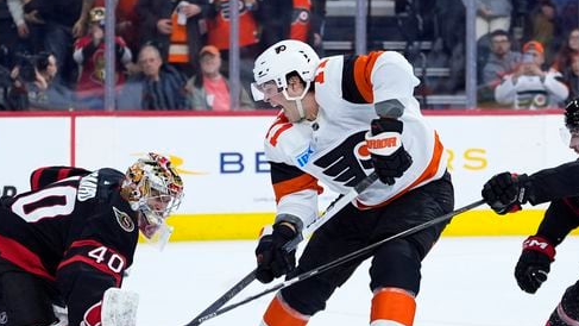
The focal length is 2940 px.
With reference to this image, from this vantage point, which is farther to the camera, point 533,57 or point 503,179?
point 533,57

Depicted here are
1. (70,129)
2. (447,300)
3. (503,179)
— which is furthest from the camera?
(70,129)

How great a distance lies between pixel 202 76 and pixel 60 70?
904mm

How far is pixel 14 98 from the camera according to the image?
55.0 ft

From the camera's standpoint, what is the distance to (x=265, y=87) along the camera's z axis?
26.0 feet

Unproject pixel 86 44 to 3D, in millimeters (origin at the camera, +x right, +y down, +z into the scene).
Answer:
(-1185, -689, 17129)

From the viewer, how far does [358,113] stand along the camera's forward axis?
799 cm

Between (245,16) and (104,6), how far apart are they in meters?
0.93

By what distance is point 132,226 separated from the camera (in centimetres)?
785

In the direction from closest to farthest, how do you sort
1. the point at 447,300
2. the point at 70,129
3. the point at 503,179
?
1. the point at 503,179
2. the point at 447,300
3. the point at 70,129

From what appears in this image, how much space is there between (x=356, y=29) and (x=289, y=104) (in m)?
9.79

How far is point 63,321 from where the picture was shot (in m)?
8.25

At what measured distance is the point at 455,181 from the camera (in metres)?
17.1

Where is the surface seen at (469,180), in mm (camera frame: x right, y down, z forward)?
(1051, 101, 17206)

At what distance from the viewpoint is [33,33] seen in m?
16.9

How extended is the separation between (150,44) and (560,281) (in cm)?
453

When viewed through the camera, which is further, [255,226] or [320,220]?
[255,226]

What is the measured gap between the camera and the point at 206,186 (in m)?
16.6

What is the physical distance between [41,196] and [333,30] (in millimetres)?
9703

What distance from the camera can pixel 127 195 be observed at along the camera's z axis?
7842mm

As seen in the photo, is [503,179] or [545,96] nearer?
[503,179]

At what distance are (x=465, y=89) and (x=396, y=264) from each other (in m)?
10.5

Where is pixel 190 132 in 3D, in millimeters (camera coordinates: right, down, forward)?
(-555, -170, 16516)
